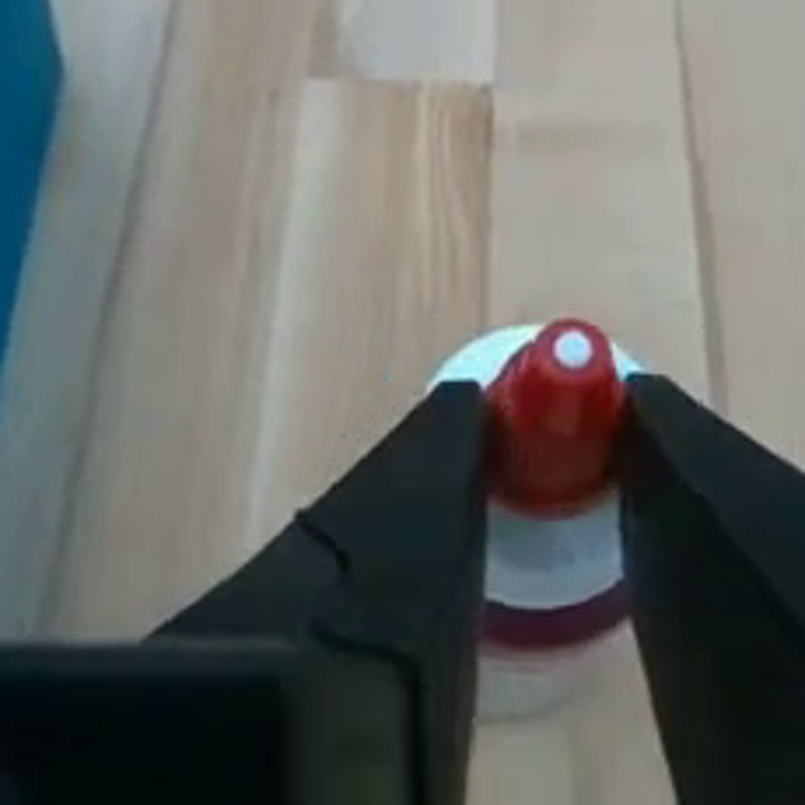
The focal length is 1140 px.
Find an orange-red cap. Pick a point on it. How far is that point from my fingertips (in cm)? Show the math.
Where the fingertips would meet: at (560, 435), depth ≈ 11.0 cm
Orange-red cap: at (554, 397), depth ≈ 10.1 cm
Ahead = object depth - fingertip depth = 10.1 - 11.0 = -0.9 cm
Right of the fingertips ≈ -0.1 cm
Down from the fingertips ≈ -0.5 cm
Straight-line distance = √(ahead² + right² + down²) = √((-0.9)² + (-0.1)² + (-0.5)²) = 1.0 cm
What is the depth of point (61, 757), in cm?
3.5
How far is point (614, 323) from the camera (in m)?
0.231
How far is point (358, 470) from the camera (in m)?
0.084
